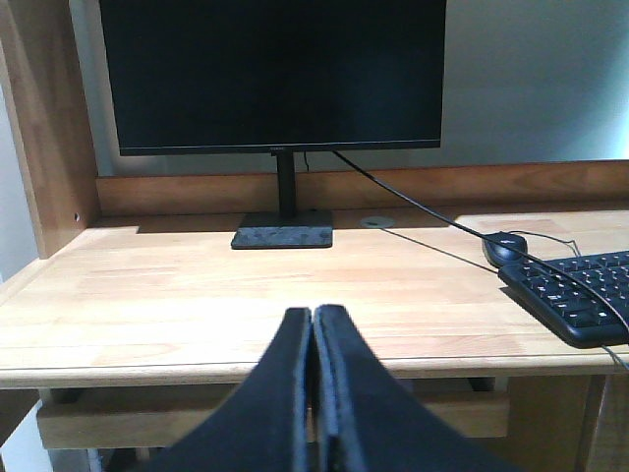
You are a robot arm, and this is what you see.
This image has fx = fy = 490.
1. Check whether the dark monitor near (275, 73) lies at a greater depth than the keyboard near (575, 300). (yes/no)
Yes.
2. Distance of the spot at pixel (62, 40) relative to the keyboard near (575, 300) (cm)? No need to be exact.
About 89 cm, straight-line.
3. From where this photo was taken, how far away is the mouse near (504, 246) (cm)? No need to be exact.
Somewhere near 69 cm.
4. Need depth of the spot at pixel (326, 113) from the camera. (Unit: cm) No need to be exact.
Roughly 81 cm.
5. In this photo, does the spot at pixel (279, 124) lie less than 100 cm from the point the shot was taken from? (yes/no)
Yes.
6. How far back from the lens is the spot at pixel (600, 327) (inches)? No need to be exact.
21 in or so.
